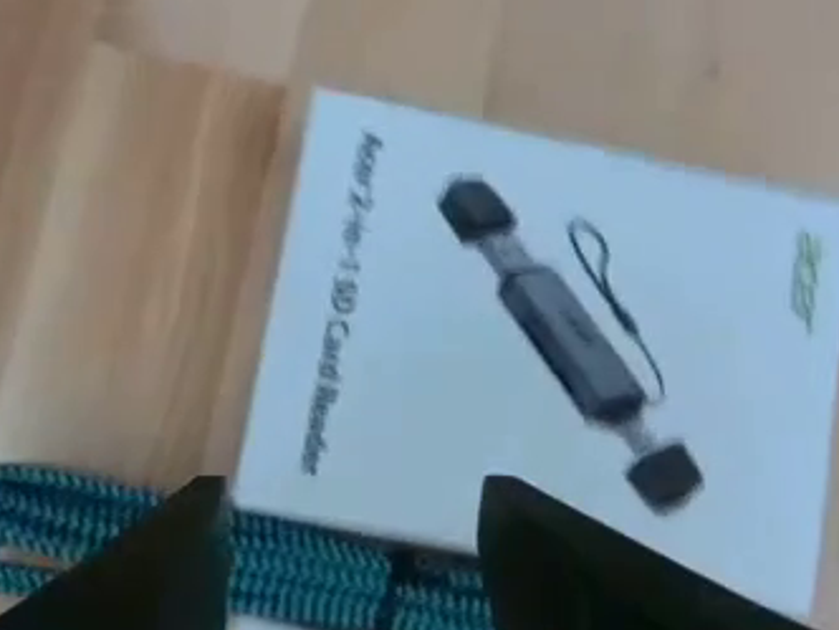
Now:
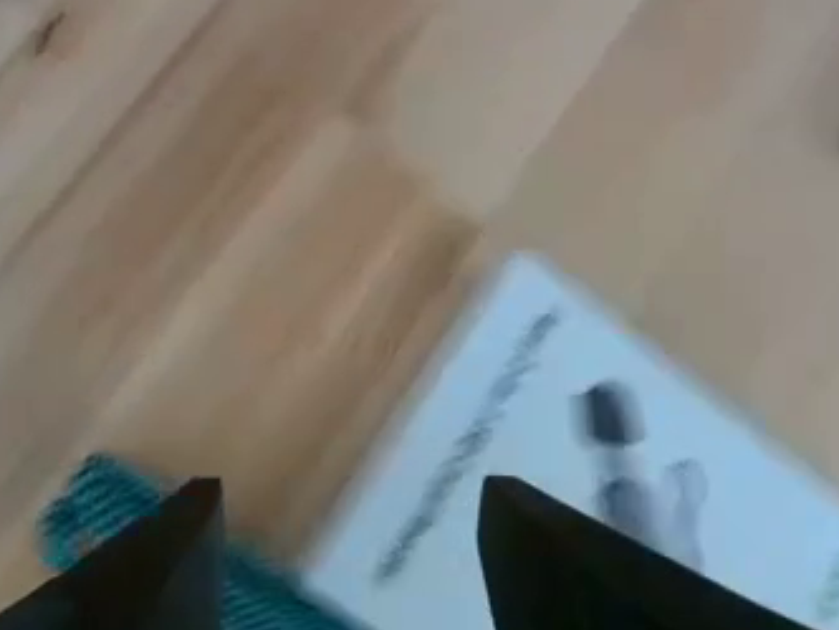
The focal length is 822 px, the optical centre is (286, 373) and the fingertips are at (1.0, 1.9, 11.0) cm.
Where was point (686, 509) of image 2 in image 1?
[593, 273]
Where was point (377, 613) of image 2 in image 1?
[323, 503]
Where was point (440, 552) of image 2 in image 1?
[357, 415]
